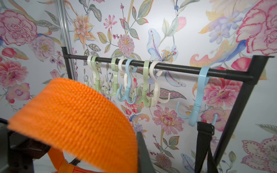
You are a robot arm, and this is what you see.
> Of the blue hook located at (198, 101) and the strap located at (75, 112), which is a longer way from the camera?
blue hook
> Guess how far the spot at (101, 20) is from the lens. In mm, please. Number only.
530
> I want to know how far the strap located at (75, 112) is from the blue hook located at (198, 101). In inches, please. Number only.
10.2
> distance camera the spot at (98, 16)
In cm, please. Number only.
52.8
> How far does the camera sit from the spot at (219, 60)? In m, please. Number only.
0.337
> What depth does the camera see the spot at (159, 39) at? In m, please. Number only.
0.418
